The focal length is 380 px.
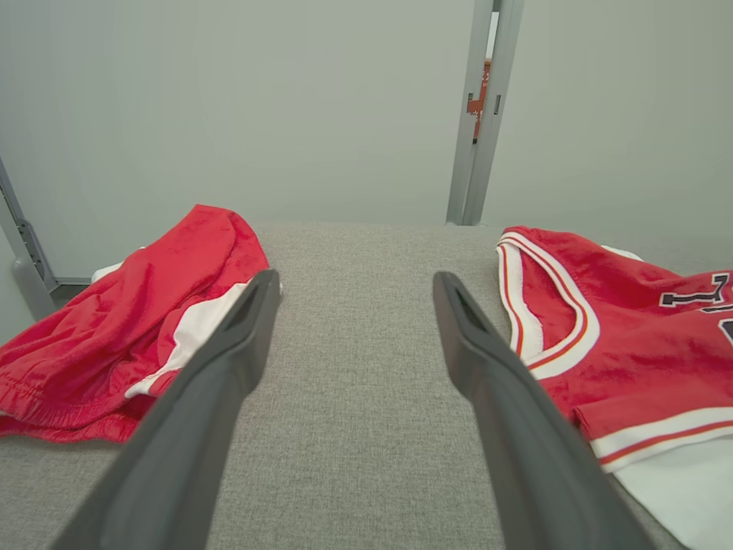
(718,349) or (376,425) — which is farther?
(718,349)

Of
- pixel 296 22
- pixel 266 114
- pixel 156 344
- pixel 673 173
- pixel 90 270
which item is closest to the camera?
pixel 156 344

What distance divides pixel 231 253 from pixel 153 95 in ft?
1.76

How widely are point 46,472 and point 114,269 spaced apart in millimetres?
200

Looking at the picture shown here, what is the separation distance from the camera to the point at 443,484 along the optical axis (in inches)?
8.17

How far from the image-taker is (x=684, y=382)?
10.03 inches

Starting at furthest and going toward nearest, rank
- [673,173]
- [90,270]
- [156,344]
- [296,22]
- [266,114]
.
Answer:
[90,270]
[673,173]
[266,114]
[296,22]
[156,344]

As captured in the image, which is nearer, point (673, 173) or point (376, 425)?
point (376, 425)

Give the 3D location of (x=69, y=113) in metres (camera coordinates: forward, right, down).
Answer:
(0.686, -0.597, -0.326)

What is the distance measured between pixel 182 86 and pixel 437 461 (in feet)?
2.49

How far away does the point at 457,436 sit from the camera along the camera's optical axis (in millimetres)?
229

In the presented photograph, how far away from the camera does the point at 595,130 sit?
0.73 metres

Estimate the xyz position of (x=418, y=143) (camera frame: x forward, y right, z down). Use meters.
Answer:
(0.740, 0.102, -0.262)

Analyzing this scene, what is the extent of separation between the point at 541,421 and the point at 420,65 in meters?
0.73

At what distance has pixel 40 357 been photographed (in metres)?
0.22

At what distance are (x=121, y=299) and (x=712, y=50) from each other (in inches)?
38.98

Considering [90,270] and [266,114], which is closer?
[266,114]

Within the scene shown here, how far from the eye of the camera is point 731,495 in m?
0.20

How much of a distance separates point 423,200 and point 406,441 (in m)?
0.64

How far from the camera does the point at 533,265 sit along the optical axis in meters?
0.35

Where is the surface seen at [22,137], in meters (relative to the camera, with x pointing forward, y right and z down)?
(0.705, -0.723, -0.290)

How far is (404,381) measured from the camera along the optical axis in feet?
0.86

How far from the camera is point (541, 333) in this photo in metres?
0.28
